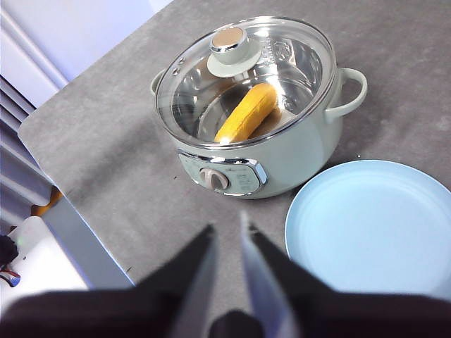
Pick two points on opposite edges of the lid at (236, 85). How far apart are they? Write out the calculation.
Physical size ≈ 23.5 cm
Edge pixels: (163, 121), (329, 42)
Size in pixels = √((329 - 163)² + (121 - 42)²) = 184 px
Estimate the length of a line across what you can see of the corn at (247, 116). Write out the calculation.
Physical size ≈ 4.0 cm
Edge pixels: (236, 107), (258, 125)
Size in pixels = √((258 - 236)² + (125 - 107)²) = 28 px
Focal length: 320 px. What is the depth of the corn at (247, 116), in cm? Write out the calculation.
Depth = focal length · physical size / size in pixels = 320 · 4.0 / 28 = 45.7 cm
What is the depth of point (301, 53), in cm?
44.5
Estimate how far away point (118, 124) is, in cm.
66.7
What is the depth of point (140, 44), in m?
0.834
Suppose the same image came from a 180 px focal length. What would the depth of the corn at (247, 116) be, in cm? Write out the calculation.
Depth = focal length · physical size / size in pixels = 180 · 4.0 / 28 = 25.7 cm
